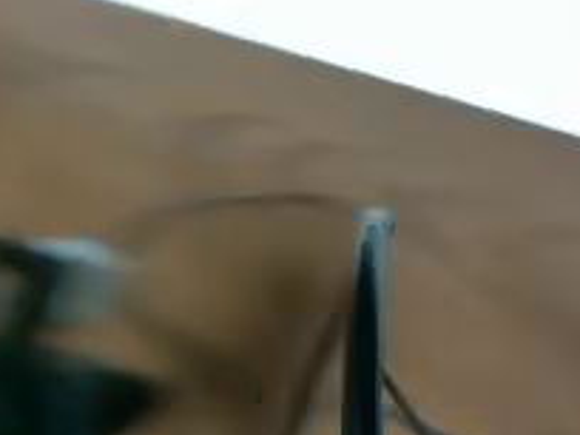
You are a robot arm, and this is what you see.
Could you tell me how far apart the spot at (319, 362) and the spot at (83, 143) really are?
Answer:
About 32.8cm apart.
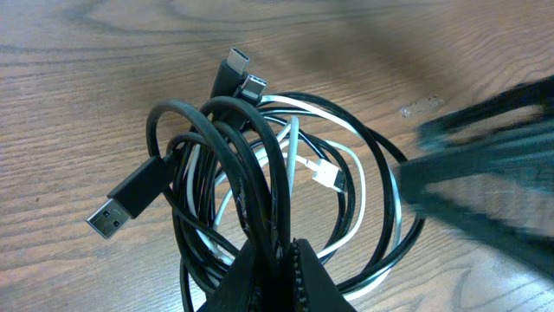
Could you tell me how far apart the spot at (392, 276) and the spot at (136, 153) really are?
Answer:
About 32.5cm apart.
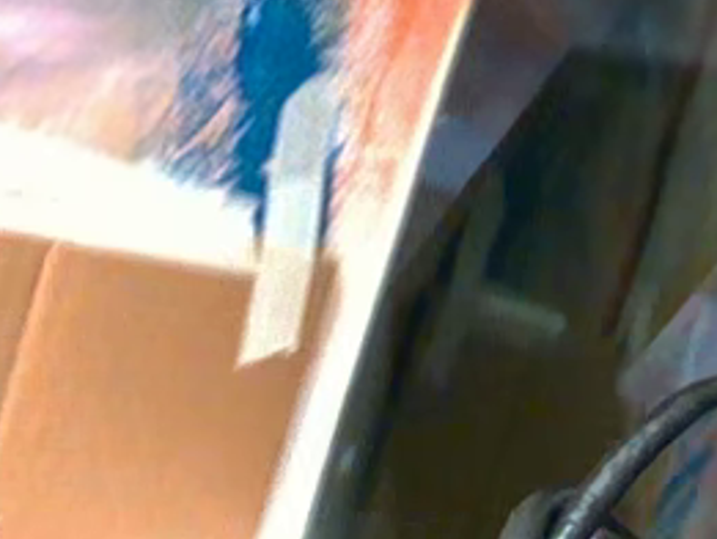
Could you tell me how far apart the spot at (204, 419) and the spot at (199, 94) really are?
Answer:
About 20.9cm apart.
